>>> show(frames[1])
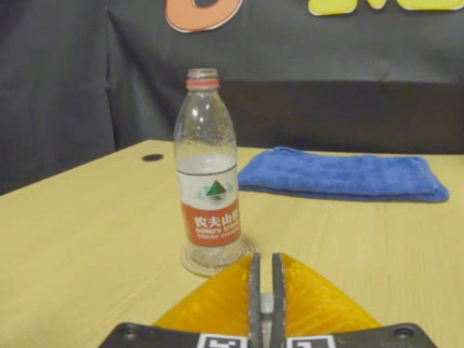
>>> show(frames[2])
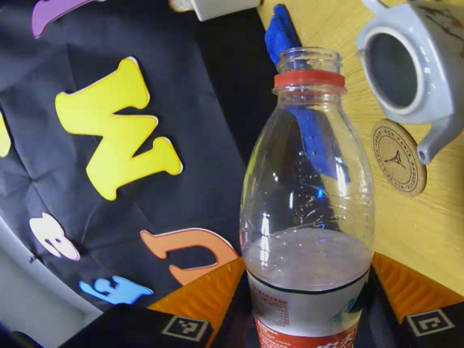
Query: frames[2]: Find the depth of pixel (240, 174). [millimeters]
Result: It's about 618 millimetres away.
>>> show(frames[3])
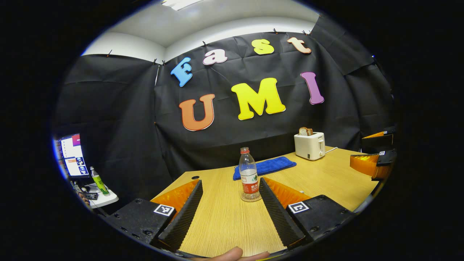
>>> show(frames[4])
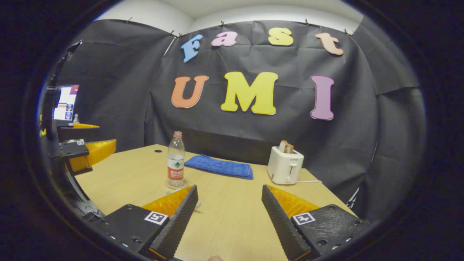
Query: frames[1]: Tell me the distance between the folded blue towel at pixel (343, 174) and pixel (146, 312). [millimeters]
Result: approx 391 millimetres
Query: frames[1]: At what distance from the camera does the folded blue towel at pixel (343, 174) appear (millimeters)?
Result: The depth is 499 millimetres.
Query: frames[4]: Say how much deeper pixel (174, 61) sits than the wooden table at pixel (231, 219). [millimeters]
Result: 658 millimetres.
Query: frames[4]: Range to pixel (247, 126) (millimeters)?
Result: That's 832 millimetres.
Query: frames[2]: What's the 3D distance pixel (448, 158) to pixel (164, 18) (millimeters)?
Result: It's about 660 millimetres.
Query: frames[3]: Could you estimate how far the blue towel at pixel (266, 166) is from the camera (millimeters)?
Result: The blue towel at pixel (266, 166) sits about 564 millimetres away.
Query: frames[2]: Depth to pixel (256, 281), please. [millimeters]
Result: About 98 millimetres from the camera.
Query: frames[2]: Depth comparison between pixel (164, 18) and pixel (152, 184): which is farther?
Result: I'd go with pixel (152, 184).
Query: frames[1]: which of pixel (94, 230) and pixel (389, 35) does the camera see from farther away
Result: Pixel (389, 35) is deeper.
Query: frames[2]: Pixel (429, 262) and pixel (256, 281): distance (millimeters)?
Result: Close to 349 millimetres.
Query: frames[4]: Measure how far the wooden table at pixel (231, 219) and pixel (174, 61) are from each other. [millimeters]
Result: Approximately 1293 millimetres.
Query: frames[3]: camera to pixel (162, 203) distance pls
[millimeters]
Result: It's 74 millimetres away.
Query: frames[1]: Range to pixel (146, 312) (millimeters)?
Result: Roughly 266 millimetres.
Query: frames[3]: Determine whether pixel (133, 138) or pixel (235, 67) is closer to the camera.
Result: The nearer one is pixel (133, 138).
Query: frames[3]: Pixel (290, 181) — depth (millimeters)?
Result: That's 381 millimetres.
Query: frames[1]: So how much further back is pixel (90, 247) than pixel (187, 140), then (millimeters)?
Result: Around 112 millimetres, I think.
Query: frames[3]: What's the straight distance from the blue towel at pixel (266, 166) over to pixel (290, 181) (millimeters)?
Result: Looks like 191 millimetres.
